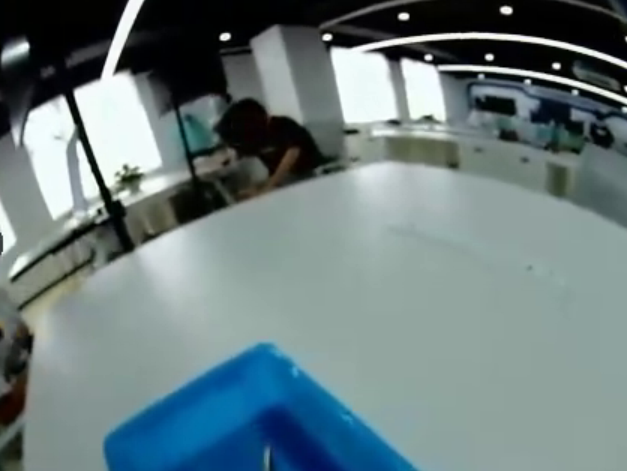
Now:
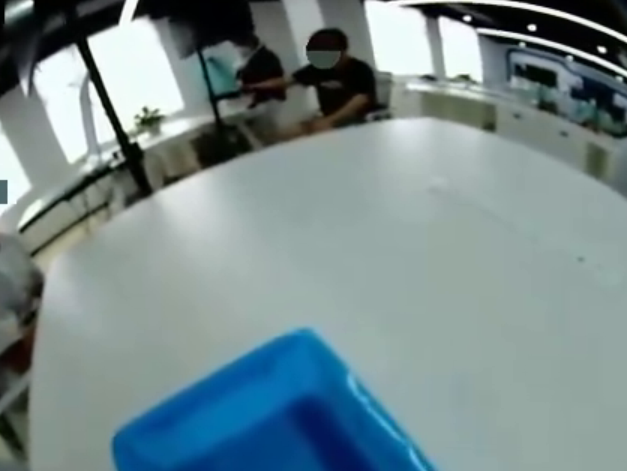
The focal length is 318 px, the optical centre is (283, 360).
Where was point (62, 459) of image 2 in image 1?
out of view
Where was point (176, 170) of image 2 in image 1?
[155, 227]
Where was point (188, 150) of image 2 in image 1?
[166, 208]
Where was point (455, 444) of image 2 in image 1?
[415, 437]
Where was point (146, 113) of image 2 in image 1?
[126, 170]
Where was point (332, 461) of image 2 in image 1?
[301, 459]
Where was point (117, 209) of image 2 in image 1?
[100, 264]
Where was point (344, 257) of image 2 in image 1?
[308, 293]
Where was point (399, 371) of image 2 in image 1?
[359, 381]
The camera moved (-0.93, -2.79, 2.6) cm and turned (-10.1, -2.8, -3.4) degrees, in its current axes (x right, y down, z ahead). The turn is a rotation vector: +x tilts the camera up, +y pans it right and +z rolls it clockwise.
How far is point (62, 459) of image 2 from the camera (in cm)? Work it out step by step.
In image 1: out of view, so can't triangulate
Depth by eye ≈ 20.6 cm
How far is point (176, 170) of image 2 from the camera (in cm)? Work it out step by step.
In image 1: (155, 227)
Lens distortion: too large to triangulate
Depth by eye ≈ 214.4 cm
